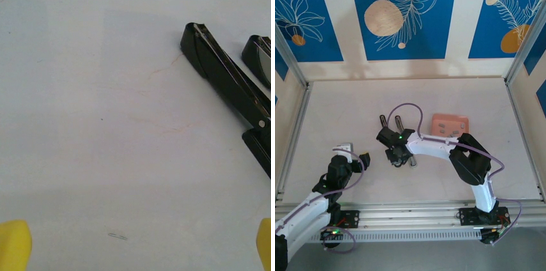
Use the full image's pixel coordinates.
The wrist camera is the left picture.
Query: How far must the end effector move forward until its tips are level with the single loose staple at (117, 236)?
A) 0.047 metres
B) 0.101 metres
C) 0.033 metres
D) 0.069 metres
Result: A) 0.047 metres
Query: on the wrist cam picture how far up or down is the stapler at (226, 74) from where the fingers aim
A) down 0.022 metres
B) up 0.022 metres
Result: B) up 0.022 metres
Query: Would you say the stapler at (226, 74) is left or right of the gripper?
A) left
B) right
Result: B) right
